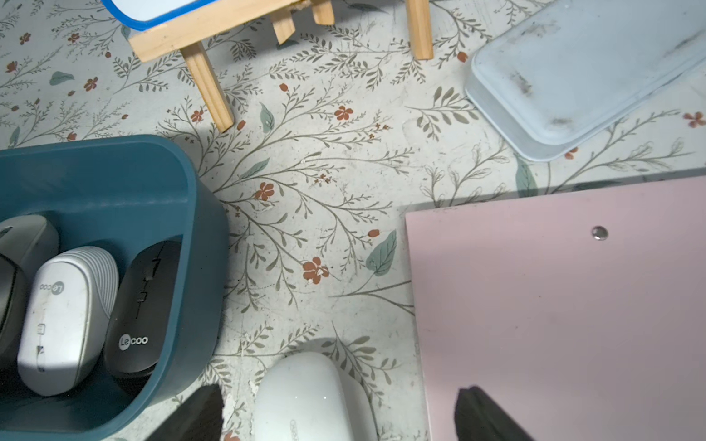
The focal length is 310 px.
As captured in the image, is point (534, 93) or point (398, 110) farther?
point (398, 110)

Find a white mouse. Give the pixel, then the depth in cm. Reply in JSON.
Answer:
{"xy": [314, 433], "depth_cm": 15.9}

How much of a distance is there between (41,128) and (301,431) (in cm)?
38.6

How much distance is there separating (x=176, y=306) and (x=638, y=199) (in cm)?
27.1

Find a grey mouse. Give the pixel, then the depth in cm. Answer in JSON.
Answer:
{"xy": [21, 240], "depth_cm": 23.2}

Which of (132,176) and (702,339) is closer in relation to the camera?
(702,339)

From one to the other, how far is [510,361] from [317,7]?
0.25m

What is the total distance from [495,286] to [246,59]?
0.939 ft

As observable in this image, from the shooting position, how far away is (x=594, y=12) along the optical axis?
22.1cm

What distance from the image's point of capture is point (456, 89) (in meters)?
0.25

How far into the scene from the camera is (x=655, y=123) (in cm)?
22.3

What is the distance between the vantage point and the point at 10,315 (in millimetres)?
195

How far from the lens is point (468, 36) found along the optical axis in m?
0.27

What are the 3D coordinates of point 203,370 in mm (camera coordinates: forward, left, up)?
(208, 106, -99)

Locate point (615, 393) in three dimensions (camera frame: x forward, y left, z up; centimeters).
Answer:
(16.5, -13.9, -8.6)

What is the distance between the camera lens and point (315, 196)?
0.787 feet

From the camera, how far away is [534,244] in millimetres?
189

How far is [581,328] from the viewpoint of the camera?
6.86 inches

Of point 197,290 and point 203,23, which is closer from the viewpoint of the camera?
point 197,290

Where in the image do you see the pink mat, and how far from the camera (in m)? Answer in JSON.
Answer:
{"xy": [603, 338], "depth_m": 0.172}
